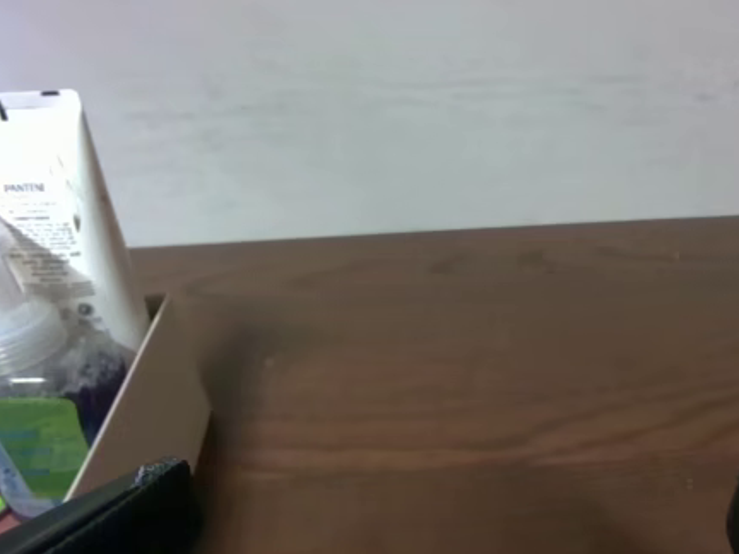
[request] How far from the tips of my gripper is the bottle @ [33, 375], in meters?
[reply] about 0.237 m
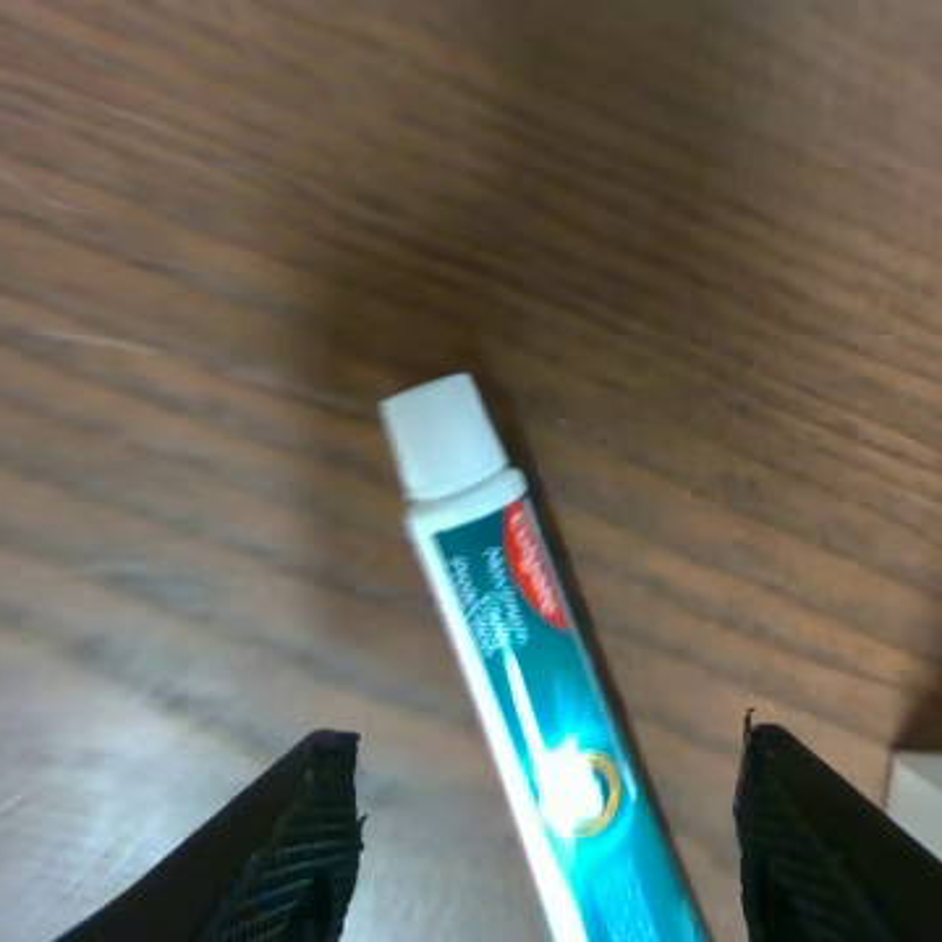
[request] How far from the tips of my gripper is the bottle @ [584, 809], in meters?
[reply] about 0.062 m
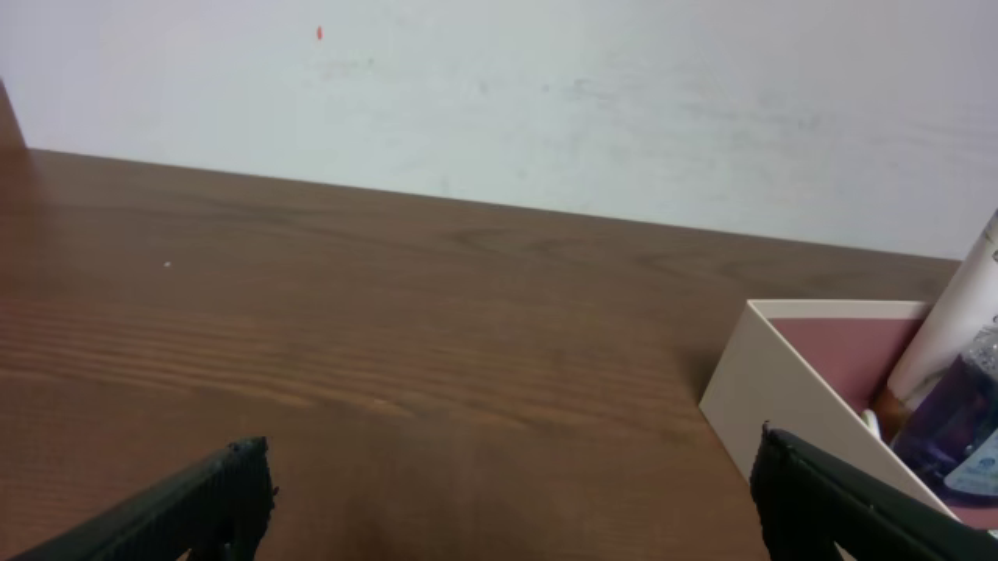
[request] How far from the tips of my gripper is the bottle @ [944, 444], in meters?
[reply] about 0.330 m
